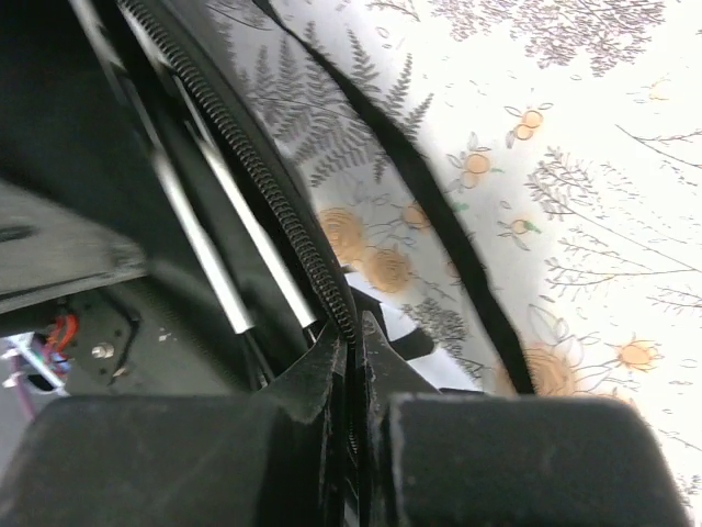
Distance from camera to pixel (109, 242): does it exceed 360 mm? Reply YES or NO.
NO
please estimate depth for pixel (666, 332)
Measure in mm.
218 mm
Estimate how far from the lens pixel (287, 77) is. Measure in mm.
285 mm
Estimate the camera's range to pixel (457, 183). Measure in mm.
250 mm
